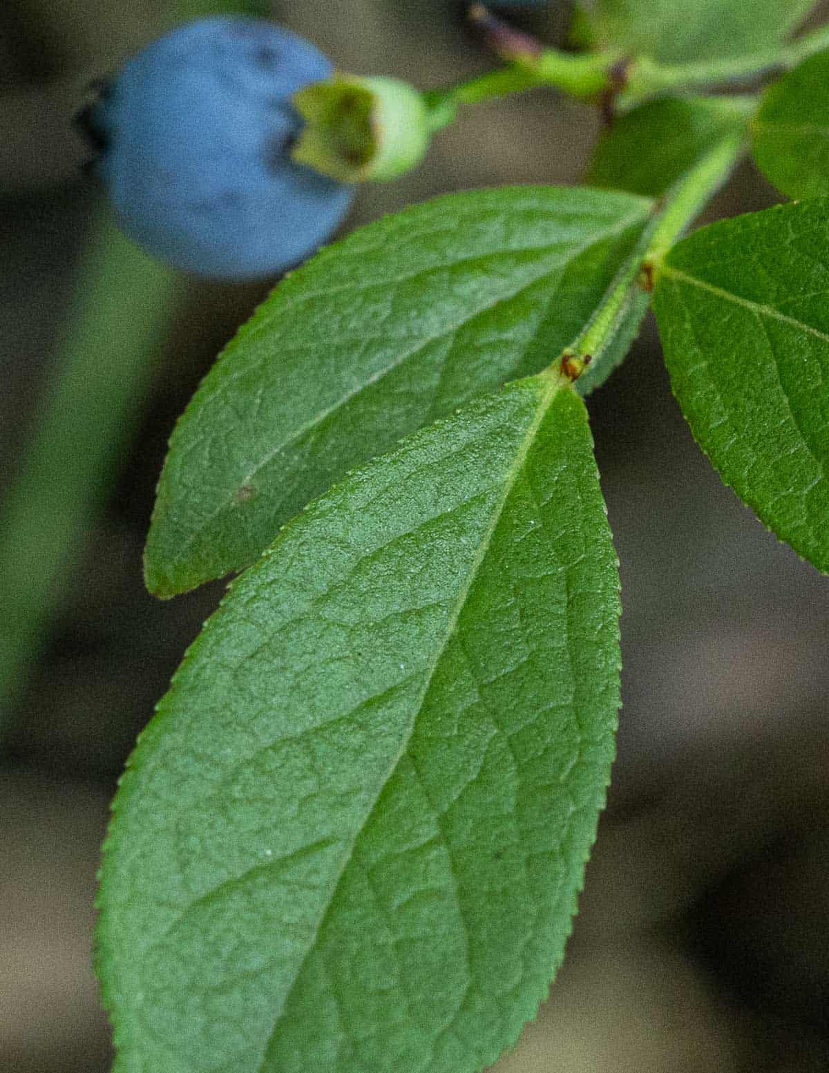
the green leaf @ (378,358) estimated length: 1.7cm
